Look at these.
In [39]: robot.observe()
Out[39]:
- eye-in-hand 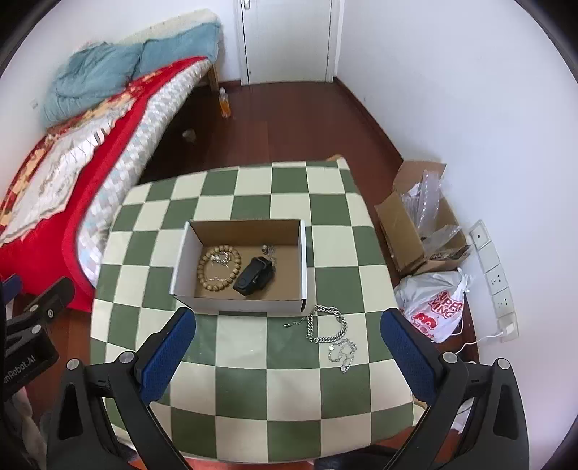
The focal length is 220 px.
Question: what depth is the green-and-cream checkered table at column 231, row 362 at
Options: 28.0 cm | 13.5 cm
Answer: 28.0 cm

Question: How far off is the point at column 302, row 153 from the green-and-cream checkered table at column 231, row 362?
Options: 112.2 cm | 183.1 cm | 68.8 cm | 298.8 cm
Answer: 112.2 cm

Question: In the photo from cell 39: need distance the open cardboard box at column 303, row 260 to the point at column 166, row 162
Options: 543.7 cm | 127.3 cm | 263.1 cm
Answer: 127.3 cm

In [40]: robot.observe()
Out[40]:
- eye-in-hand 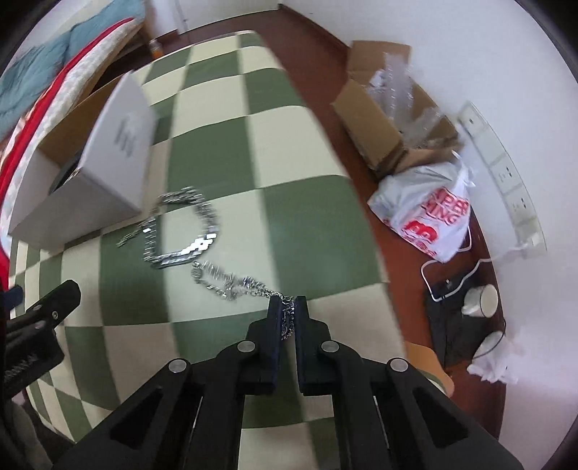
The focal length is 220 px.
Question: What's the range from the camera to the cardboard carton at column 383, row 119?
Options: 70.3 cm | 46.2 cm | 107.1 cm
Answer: 46.2 cm

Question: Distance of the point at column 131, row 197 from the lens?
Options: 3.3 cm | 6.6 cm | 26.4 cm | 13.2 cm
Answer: 13.2 cm

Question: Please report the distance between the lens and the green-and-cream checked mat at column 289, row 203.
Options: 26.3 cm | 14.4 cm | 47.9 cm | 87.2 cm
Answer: 14.4 cm

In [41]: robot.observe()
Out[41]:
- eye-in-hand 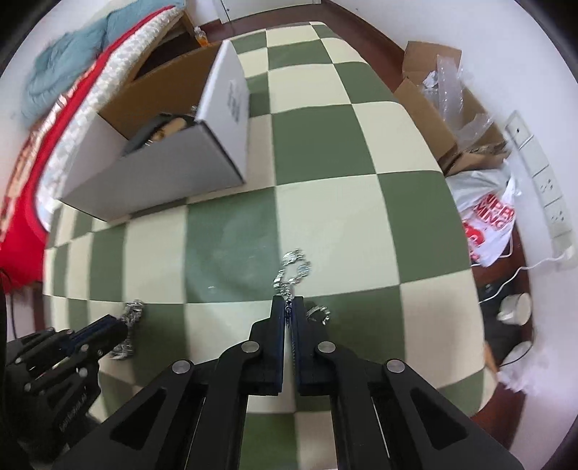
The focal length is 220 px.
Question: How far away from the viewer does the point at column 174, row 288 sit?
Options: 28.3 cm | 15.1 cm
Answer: 15.1 cm

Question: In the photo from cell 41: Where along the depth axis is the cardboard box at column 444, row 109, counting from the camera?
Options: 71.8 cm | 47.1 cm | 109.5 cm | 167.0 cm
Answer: 47.1 cm

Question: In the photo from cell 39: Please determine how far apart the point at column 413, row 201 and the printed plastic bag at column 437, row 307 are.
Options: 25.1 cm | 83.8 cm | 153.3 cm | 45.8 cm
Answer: 45.8 cm

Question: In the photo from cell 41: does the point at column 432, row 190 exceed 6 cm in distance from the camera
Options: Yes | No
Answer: Yes

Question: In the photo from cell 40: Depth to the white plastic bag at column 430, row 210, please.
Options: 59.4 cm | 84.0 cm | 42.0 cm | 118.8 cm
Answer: 42.0 cm

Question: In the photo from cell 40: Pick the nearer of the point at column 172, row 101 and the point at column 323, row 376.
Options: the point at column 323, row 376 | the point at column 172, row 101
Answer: the point at column 323, row 376

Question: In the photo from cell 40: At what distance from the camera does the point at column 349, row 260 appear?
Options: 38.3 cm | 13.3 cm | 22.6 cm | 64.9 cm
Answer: 13.3 cm

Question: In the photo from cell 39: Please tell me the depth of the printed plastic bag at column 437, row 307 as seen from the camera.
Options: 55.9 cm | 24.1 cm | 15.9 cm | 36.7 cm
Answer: 55.9 cm

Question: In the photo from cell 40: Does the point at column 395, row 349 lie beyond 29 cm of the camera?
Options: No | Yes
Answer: No

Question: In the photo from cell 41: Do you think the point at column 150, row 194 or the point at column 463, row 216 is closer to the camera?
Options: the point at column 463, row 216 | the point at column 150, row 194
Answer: the point at column 150, row 194

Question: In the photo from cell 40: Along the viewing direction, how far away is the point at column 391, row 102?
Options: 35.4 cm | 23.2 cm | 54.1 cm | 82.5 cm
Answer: 54.1 cm

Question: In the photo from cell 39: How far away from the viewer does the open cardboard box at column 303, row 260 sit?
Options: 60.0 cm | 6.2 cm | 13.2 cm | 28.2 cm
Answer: 28.2 cm

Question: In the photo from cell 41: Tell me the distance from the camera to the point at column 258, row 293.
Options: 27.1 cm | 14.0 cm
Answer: 14.0 cm

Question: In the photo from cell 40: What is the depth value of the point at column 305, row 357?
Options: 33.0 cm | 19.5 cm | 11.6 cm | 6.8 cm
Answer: 6.8 cm

